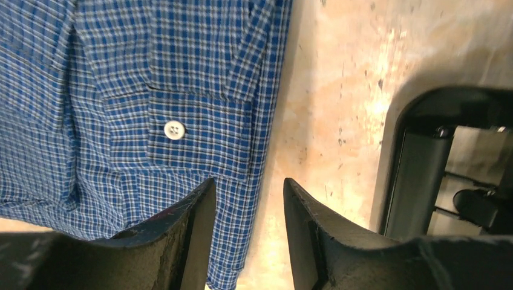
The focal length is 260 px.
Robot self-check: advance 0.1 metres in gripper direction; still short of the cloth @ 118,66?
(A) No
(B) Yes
(A) No
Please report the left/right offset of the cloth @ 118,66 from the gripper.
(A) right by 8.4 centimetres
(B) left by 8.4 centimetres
(B) left by 8.4 centimetres
